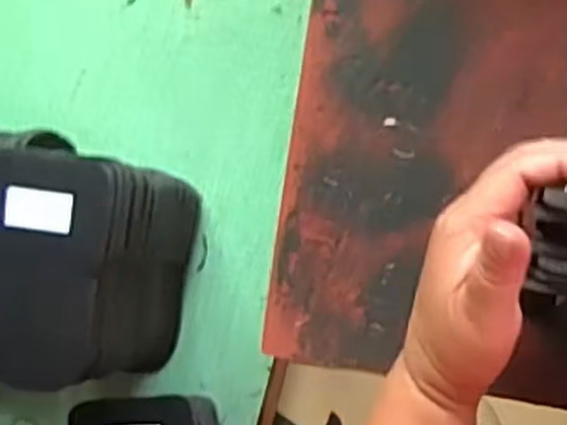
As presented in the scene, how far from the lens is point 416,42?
18.67 inches

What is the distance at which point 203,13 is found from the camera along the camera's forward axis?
606 mm

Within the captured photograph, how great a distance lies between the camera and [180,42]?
0.612 metres

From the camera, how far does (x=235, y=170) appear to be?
1.950 feet

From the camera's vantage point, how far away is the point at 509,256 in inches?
12.30

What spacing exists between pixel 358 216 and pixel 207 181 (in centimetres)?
15.6

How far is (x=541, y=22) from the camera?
0.451 metres

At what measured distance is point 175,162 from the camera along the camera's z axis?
1.989ft

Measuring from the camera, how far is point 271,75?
588mm

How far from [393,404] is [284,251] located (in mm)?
141

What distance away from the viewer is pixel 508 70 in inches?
17.96

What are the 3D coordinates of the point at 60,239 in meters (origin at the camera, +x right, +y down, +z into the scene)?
(-0.126, 0.018, 0.496)

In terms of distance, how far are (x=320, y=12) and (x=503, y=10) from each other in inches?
4.20

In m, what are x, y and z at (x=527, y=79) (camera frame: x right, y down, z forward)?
(0.138, -0.075, 0.453)

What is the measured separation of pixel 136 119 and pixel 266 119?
97mm

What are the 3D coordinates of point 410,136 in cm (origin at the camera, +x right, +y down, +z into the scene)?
(7.4, -4.4, 47.2)

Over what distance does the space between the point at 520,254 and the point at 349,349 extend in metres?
0.182

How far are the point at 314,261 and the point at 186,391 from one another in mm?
166

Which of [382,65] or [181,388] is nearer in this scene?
[382,65]

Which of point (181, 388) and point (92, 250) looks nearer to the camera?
point (92, 250)
